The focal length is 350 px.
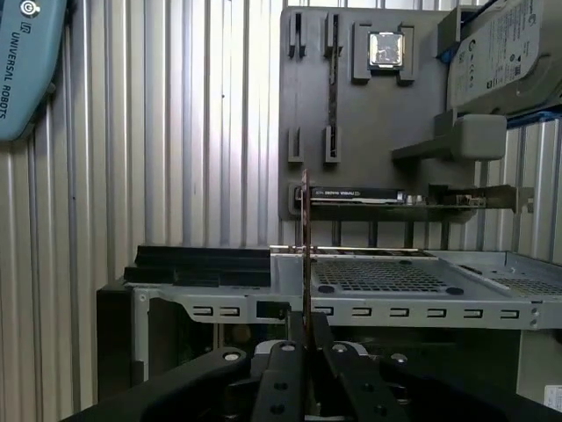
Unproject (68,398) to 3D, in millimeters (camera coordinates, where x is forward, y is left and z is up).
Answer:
(370, 230, -198)

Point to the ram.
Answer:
(305, 247)

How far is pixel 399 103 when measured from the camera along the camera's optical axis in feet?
1.15

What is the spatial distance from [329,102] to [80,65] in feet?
0.83

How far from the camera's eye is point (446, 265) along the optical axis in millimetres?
295

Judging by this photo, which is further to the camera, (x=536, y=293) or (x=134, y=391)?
(x=536, y=293)

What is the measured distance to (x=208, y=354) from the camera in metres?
0.11

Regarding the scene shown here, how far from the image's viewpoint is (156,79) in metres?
0.35

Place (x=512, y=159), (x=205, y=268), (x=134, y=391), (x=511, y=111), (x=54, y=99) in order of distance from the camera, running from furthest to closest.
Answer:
1. (x=512, y=159)
2. (x=54, y=99)
3. (x=511, y=111)
4. (x=205, y=268)
5. (x=134, y=391)

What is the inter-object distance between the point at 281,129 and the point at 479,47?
0.616 ft

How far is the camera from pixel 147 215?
0.36 m

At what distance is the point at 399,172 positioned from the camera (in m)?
0.36

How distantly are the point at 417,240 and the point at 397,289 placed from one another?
0.17 metres

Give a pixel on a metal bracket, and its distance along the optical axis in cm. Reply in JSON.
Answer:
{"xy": [503, 198], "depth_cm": 26.0}

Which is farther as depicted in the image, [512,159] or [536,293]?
[512,159]

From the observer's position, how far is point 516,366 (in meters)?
0.22

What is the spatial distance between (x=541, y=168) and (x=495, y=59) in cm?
16.3

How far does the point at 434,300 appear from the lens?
0.20m

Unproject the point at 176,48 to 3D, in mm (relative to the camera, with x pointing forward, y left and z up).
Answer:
(346, 106, 167)
